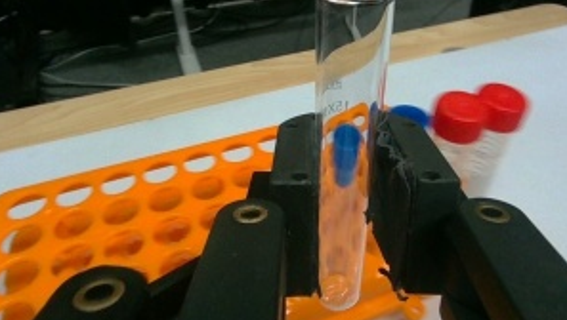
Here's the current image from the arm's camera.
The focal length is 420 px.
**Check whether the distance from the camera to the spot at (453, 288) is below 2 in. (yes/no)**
no

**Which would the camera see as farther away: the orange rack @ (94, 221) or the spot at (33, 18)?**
the spot at (33, 18)

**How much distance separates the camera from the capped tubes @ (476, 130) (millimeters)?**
150 mm

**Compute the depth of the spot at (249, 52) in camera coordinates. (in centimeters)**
175.3 cm

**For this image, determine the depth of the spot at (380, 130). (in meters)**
0.086 m

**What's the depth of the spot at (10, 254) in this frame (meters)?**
0.201 m

